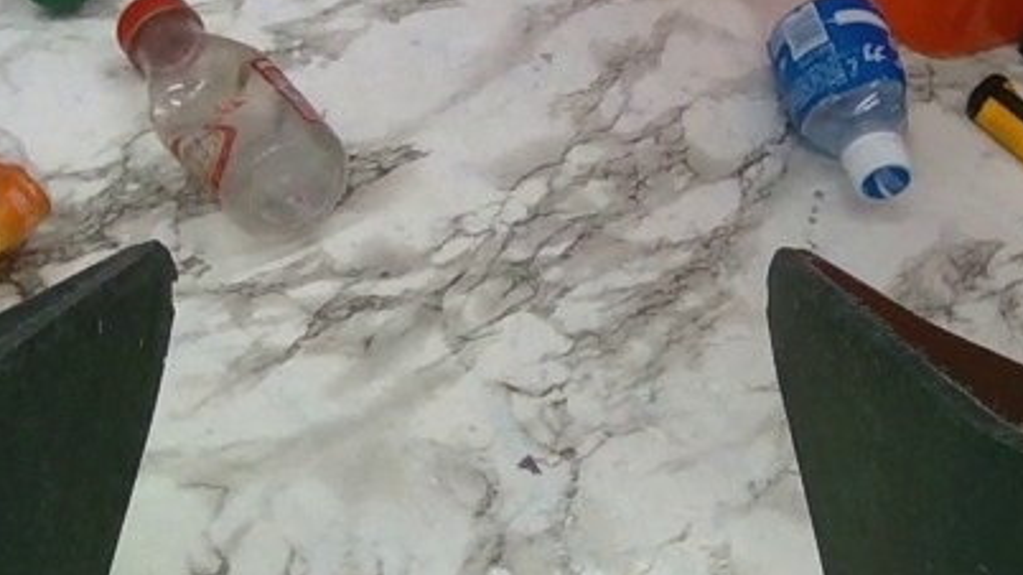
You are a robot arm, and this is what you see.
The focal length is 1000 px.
Would the gripper need to open less wide for the bottle seen at [237, 125] than for the white cap seen at [876, 159]?

no

If you reflected this image in a mirror held along its side edge, would the reflection show the bottle seen at [237, 125] to the left or right of the white cap seen at [876, 159]?

right

Claim one: the white cap seen at [876, 159] is bigger than the bottle seen at [237, 125]. Claim two: the bottle seen at [237, 125] is bigger than the white cap seen at [876, 159]. Which claim is true, claim one or claim two?

claim two

To drag the bottle seen at [237, 125] toward the middle of the image, which side of it do you hold, left or right?

right

